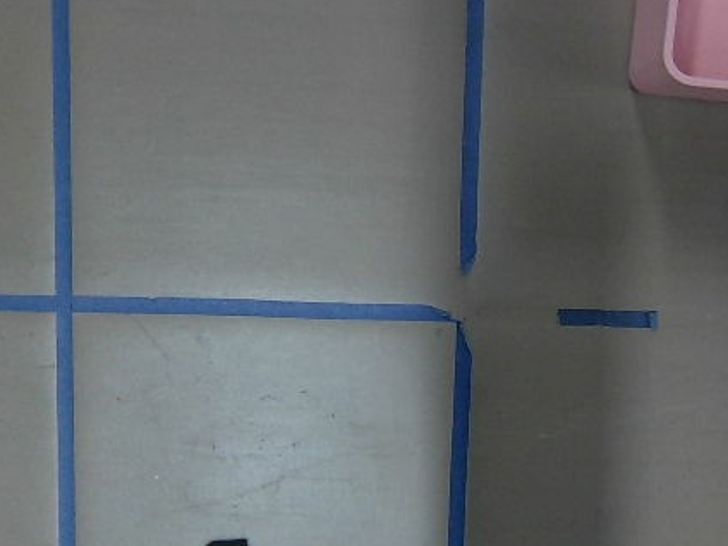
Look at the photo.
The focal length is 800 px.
Query: What's the z-distance of the spot at (320,170) from the camera (metres)?
Result: 0.473
Query: Depth to the spot at (352,328), please. Measure in metres.
Result: 0.482
Query: How much distance separates the camera from the spot at (438,347) (metres)?
Result: 0.479
Query: I'd like the distance from the camera to the spot at (194,443). Measure in metres.
Result: 0.497
Query: How far does the spot at (553,112) lie from the point of view of this shot (metres)?
Result: 0.458
Query: Compute the depth of the spot at (62,531) in camera coordinates. Measure in metres.
Result: 0.509
